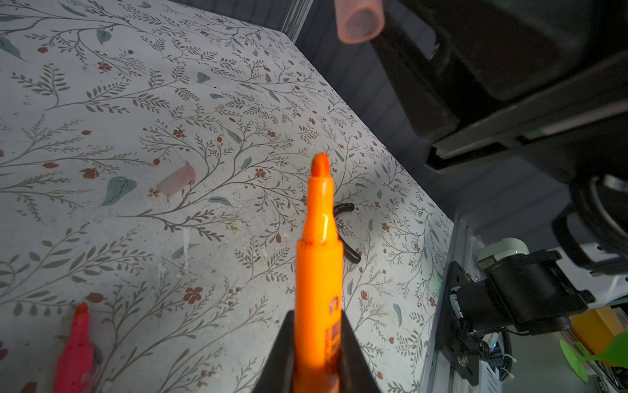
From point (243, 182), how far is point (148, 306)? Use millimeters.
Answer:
152 millimeters
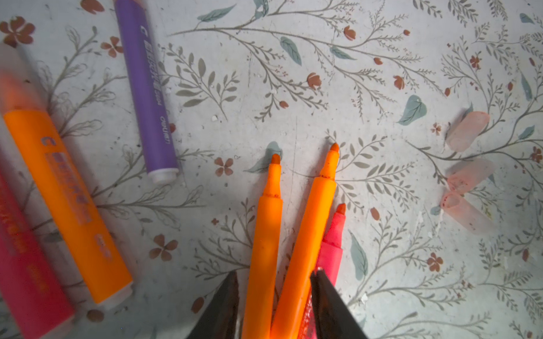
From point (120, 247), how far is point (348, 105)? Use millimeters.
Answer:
169 millimeters
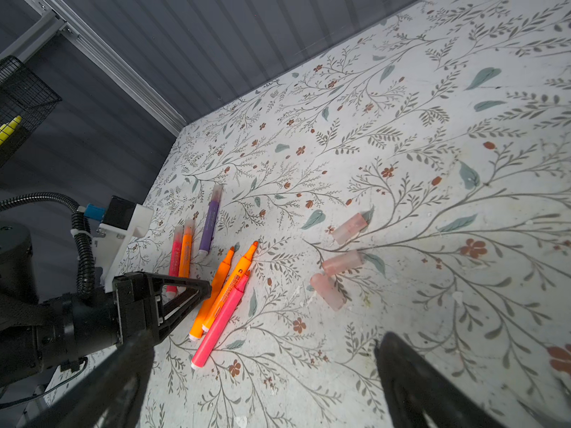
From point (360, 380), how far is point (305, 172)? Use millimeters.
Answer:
235 millimeters
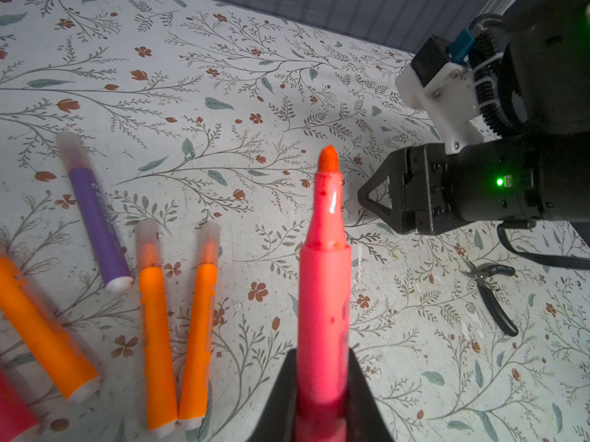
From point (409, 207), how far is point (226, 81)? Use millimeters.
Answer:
271 millimeters
